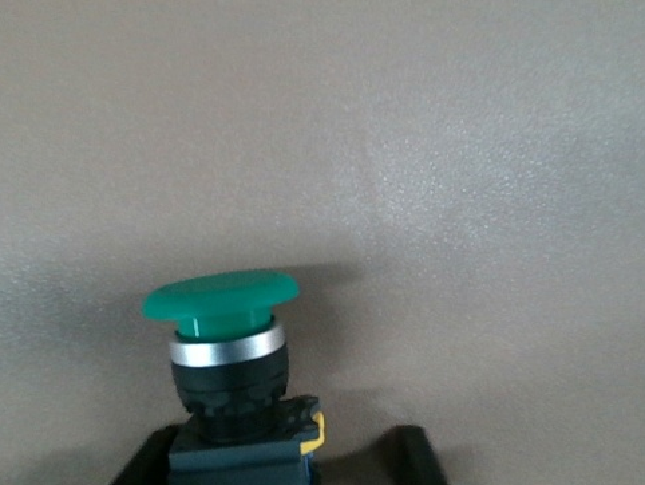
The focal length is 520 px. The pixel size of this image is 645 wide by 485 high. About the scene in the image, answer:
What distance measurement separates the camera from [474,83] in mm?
150

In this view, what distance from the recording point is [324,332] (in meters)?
0.150

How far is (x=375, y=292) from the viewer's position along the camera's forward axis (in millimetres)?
150

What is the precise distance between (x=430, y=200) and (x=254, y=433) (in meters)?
0.080

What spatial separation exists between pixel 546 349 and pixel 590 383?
0.055 ft

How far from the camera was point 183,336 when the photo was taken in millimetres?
125

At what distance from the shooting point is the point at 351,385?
0.491ft

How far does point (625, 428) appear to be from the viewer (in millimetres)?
150

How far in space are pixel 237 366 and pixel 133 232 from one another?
2.17 inches

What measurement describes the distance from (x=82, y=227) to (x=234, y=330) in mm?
61

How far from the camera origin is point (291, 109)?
15.0cm

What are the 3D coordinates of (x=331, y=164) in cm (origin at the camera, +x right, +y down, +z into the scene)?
(0.2, -2.2, 15.0)

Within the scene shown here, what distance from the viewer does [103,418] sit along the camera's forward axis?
149 millimetres

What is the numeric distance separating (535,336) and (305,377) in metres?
0.068

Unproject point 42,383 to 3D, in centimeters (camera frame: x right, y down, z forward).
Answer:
(-8.2, 4.1, 14.9)

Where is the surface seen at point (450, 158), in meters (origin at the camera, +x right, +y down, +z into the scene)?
(0.037, -0.024, 0.150)

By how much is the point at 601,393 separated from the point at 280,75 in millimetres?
131

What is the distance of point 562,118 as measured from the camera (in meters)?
0.150
